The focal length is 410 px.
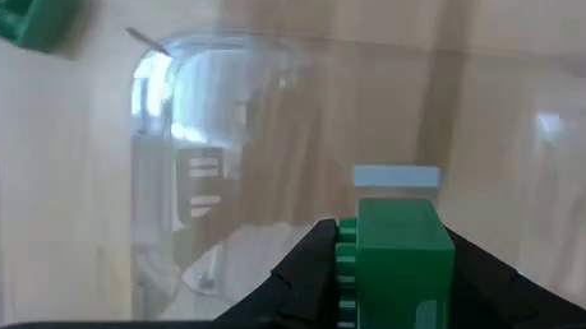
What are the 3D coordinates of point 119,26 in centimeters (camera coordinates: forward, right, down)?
(16.8, -6.7, -5.4)

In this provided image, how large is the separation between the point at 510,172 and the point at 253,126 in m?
0.120

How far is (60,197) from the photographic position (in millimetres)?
176

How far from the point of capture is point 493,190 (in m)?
0.185

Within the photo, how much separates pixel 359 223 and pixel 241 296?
0.113m

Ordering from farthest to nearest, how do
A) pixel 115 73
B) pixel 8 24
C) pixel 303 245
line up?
pixel 115 73 → pixel 8 24 → pixel 303 245

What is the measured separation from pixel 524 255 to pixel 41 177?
0.216 metres

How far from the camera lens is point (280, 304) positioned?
0.063 meters

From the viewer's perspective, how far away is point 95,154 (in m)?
0.174

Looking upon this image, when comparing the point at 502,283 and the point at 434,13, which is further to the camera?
the point at 434,13

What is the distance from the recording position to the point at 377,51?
0.174 metres

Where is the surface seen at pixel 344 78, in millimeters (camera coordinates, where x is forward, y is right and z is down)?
(175, 22, -37)

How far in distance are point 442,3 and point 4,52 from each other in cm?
17.5

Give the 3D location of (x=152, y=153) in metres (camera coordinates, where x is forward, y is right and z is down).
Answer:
(0.175, -0.056, -0.004)

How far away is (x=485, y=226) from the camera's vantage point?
187 millimetres

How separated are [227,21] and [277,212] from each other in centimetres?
8.1

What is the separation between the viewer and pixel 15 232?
0.580 ft

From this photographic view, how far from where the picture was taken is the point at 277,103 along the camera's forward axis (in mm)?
175

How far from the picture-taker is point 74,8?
0.541 ft

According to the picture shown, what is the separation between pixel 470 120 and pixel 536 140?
0.116 ft

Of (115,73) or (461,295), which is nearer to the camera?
(461,295)

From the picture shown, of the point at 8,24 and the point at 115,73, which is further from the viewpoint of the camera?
the point at 115,73

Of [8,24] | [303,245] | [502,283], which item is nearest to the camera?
[502,283]
